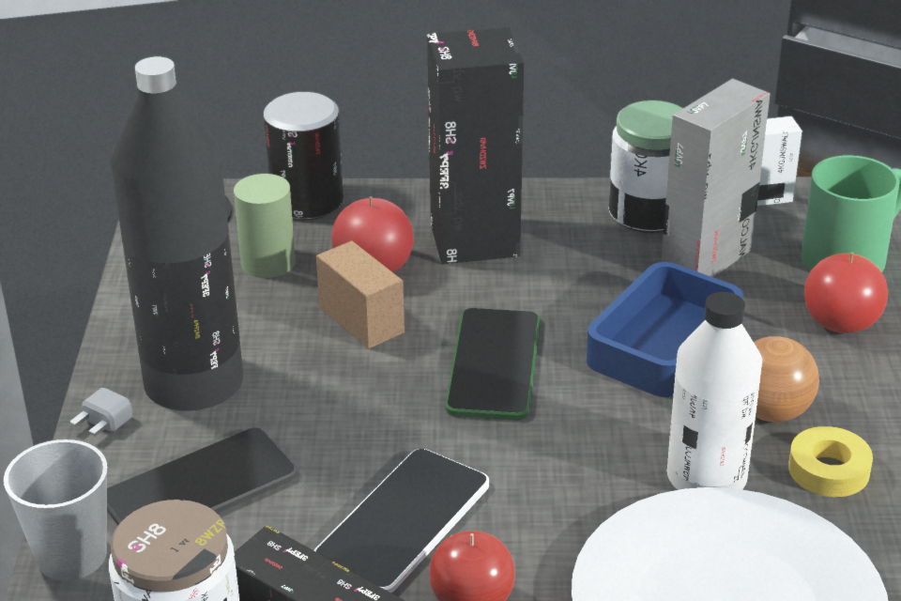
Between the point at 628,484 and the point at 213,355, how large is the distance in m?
0.366

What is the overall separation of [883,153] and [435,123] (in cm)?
176.7

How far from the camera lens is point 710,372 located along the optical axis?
1.295 meters

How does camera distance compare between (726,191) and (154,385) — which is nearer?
(154,385)

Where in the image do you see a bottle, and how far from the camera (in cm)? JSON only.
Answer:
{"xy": [176, 246], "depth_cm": 136.2}

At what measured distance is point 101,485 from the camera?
126.2cm

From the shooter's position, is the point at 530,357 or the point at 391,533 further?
the point at 530,357

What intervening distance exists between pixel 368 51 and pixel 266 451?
2698 mm

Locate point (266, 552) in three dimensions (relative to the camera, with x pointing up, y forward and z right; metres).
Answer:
(-0.189, 1.265, -0.138)

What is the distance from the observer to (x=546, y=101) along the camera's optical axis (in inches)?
149.67

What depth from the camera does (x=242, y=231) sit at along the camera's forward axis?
160.1 cm

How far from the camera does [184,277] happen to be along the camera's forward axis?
138.1 cm

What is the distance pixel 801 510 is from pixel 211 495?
469mm

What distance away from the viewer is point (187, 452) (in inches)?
55.82

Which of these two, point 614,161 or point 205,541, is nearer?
point 205,541

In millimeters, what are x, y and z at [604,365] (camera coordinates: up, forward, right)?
(-57, 1491, 136)

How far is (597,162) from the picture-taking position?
358.7cm

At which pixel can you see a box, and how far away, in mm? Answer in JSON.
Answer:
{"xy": [475, 144], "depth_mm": 1564}

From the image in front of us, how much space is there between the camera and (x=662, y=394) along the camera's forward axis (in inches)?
57.88
